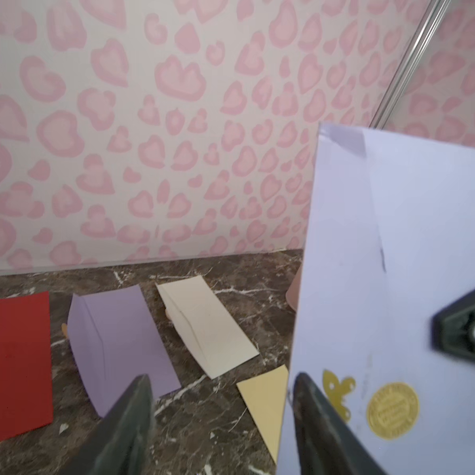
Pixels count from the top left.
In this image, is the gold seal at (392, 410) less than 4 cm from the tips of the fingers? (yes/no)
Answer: No.
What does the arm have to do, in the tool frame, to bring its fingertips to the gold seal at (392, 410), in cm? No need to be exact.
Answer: The TCP reaches the gold seal at (392, 410) after a tool-frame translation of 7 cm right, 3 cm down and 1 cm forward.
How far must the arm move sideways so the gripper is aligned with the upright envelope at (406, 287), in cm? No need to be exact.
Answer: The side offset from the fingertips to the upright envelope at (406, 287) works out to 8 cm right.
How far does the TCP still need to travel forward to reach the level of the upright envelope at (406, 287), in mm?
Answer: The axial distance from the jaws to the upright envelope at (406, 287) is 31 mm.
